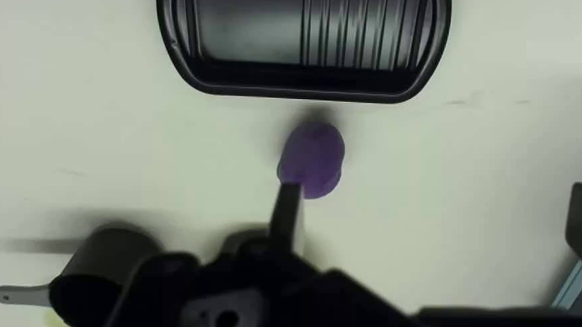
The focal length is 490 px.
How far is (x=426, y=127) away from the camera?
1.698 ft

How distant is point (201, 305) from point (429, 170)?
1.553 feet

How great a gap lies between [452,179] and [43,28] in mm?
450

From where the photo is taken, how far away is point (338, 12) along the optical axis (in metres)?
0.442

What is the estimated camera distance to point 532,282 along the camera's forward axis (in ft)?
2.161

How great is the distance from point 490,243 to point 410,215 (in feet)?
0.389

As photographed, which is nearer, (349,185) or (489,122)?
(489,122)

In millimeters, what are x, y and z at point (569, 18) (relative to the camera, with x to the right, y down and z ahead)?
(262, -137, 435)

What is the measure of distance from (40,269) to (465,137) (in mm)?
566

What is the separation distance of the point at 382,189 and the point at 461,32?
0.206 m

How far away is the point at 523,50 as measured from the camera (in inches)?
18.00

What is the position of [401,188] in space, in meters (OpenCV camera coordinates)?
(0.131, 0.029, 0.570)

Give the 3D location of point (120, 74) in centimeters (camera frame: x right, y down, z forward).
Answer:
(-16.9, -8.9, 50.3)

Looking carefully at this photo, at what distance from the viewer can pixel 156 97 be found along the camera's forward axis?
517 mm

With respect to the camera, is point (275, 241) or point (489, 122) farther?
point (489, 122)

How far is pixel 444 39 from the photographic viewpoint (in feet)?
1.427

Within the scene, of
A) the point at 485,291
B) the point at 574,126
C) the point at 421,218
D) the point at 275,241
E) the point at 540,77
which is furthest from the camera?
the point at 485,291

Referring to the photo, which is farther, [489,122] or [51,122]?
[51,122]

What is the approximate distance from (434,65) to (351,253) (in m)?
0.289

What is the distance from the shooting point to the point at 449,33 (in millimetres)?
453

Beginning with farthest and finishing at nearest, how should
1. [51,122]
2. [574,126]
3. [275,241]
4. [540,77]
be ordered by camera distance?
[51,122] > [574,126] > [540,77] > [275,241]

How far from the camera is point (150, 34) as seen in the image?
0.475 meters

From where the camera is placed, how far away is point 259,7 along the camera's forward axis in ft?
1.465
